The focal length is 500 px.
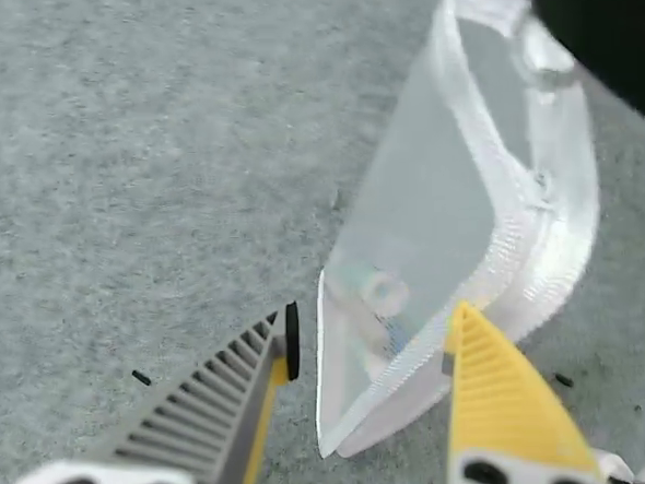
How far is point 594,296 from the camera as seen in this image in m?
0.397

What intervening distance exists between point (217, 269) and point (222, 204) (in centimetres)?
4.5

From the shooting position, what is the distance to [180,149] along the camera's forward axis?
1.124 feet

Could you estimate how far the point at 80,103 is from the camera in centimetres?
33.4

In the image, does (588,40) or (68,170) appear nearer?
(588,40)

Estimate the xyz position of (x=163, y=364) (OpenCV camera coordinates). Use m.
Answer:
(-0.098, 0.076, 0.308)

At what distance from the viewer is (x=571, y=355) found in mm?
380

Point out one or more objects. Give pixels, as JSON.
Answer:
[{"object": "clear soft-plastic pouch", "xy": [438, 235]}]

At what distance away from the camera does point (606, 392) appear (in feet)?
1.251

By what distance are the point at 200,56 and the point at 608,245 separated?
0.355 m

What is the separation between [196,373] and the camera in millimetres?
103

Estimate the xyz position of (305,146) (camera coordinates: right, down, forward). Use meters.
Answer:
(-0.013, -0.070, 0.366)

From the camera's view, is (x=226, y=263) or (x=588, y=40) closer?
(x=588, y=40)

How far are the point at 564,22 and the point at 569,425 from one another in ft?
0.307

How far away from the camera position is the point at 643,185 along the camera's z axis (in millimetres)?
434

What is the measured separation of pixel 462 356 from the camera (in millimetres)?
110

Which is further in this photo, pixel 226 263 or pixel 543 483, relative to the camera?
pixel 226 263
